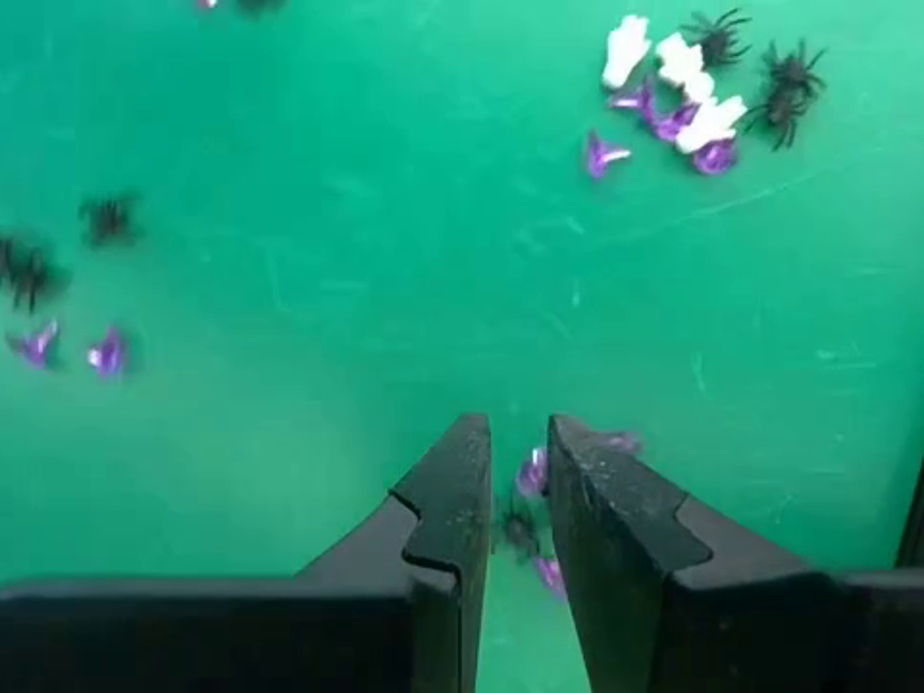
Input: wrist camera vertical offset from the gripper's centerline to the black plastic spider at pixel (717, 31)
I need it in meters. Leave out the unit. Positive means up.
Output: +0.093
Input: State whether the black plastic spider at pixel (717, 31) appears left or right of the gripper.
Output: right
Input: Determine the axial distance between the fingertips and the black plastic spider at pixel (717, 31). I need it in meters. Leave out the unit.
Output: 0.254
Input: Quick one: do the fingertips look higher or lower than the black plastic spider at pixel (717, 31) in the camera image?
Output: lower
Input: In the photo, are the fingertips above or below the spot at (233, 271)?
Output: below
